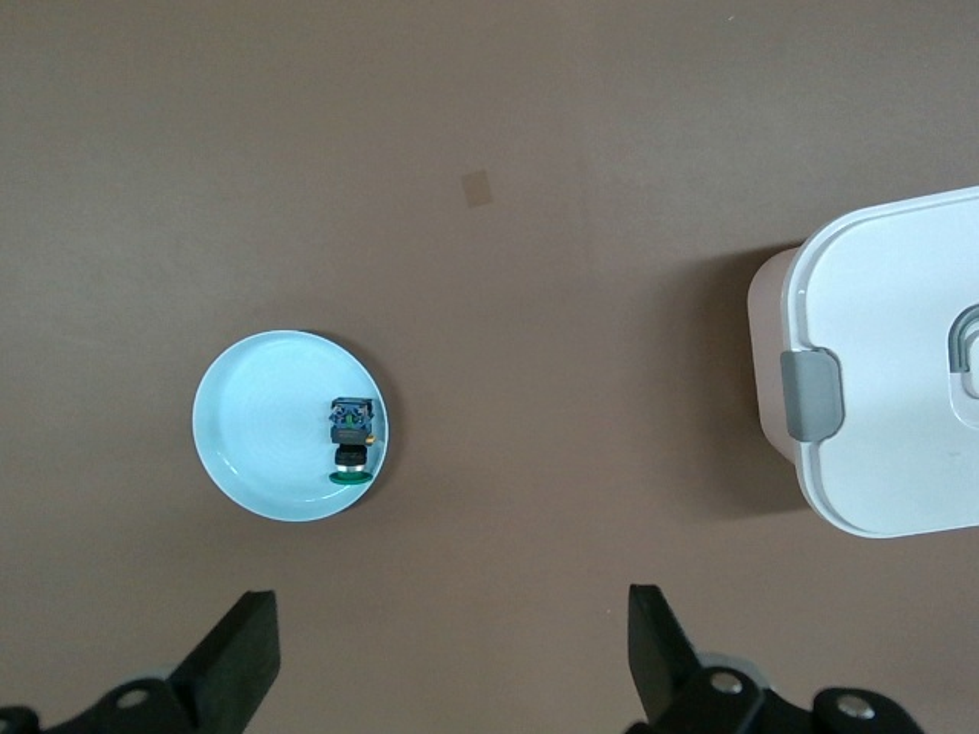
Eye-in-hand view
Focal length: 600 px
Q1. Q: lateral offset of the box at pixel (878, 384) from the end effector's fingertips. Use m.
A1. 0.27 m right

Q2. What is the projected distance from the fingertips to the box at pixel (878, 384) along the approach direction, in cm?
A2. 23 cm

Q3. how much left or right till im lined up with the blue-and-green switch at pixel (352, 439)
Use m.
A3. 0.12 m left

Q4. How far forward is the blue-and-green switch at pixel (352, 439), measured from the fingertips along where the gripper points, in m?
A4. 0.37 m

